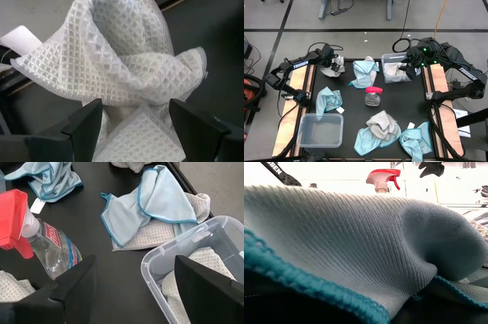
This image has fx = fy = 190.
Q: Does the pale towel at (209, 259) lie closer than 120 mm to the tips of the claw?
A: No.
